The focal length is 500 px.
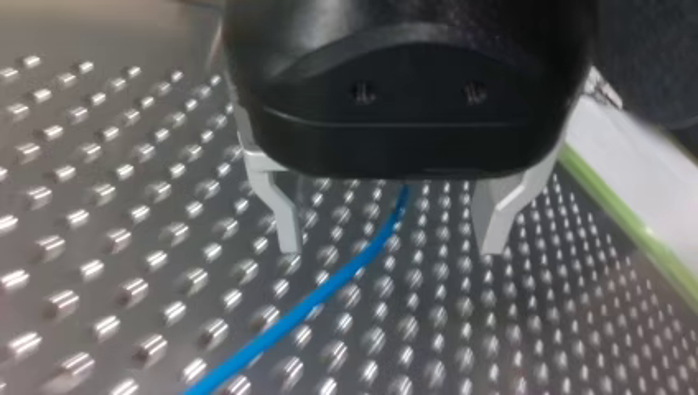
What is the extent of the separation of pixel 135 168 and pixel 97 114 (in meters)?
0.030

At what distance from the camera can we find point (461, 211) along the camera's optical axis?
0.951ft

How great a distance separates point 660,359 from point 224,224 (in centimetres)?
26.2

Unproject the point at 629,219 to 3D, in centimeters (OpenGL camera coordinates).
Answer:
(22.5, -0.5, -41.1)

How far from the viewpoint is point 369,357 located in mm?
187

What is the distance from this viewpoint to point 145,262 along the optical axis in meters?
0.166

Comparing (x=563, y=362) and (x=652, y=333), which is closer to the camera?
(x=563, y=362)

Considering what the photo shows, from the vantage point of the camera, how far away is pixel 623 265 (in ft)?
1.145

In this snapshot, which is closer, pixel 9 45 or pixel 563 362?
pixel 9 45

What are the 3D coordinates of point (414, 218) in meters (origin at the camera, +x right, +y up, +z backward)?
(0.031, -0.003, -0.262)

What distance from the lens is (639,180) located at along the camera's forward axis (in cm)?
46.2

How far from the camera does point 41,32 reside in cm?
21.4

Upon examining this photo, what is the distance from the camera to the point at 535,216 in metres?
0.334

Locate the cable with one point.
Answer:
[328,288]

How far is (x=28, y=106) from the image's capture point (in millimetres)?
184

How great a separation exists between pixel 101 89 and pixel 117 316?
107mm

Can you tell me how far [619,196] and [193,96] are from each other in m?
0.369

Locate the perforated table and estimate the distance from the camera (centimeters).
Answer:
(97,247), 16.1 centimeters

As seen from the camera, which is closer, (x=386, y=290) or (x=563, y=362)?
(x=386, y=290)
